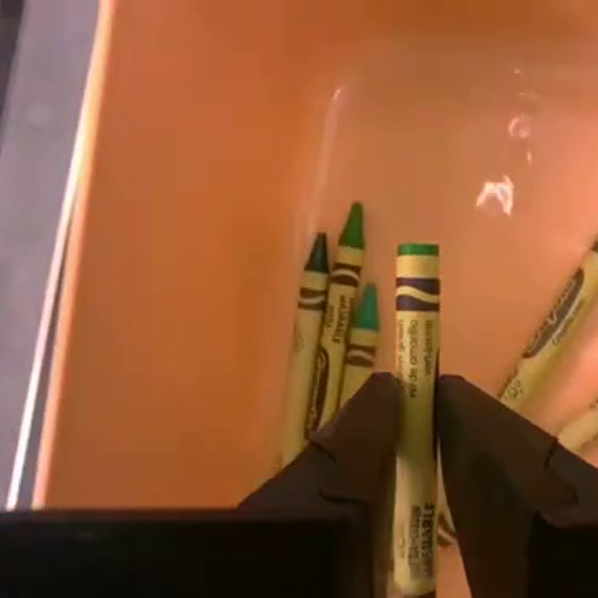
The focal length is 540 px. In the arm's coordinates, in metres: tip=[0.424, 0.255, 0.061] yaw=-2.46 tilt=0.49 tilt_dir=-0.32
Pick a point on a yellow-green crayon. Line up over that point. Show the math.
Yellow-green crayon: pixel (412, 374)
Going straight down, the gripper lands at: (452, 377)
Error right in the picture ≈ 0.000 m
Error up in the picture ≈ 0.004 m
Picture right, in the arm's axes = (cos(yaw), sin(yaw)) = (cos(-2.46), sin(-2.46)) = (-0.777, -0.630)
Picture up, in the arm's axes = (-sin(yaw), cos(yaw)) = (0.630, -0.777)
Move = error right · picture right + error up · picture up = 0.000 · (-0.777, -0.630) + 0.004 · (0.630, -0.777) = (0.003, -0.003) m
Target = tip + move = (0.424, 0.255) + (0.003, -0.003) = (0.427, 0.252) m
Distance to move = √(0.003² + (-0.003)²) = 0.004 m
Lined up already (within 0.02 m)? 0.004 < 0.02, so yes
